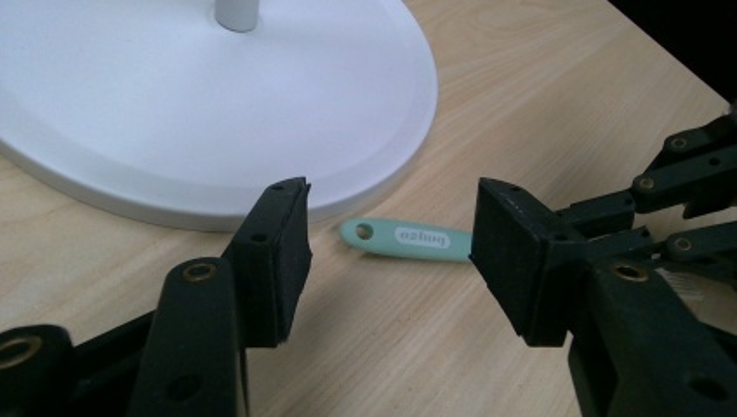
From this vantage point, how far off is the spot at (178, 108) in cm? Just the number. 14.3
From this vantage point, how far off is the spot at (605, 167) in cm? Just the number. 23.9
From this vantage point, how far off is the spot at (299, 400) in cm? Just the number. 11.9
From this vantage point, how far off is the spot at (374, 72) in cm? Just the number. 19.1
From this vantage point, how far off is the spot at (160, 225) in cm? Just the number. 12.9
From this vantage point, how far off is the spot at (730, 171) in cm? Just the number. 14.6
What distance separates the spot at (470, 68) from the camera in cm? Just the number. 24.1
